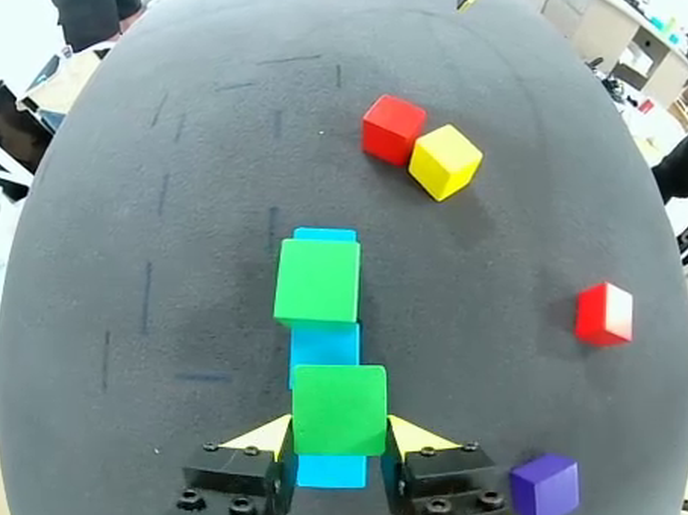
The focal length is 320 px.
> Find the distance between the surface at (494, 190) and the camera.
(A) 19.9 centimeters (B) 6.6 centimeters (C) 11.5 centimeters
A
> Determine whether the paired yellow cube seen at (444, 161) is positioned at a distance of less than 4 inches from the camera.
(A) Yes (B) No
B
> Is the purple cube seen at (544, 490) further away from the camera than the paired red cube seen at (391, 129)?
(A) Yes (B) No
B
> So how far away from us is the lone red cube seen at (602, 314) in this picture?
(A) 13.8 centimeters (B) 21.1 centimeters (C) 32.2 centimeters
A
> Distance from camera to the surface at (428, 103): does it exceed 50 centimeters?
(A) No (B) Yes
A
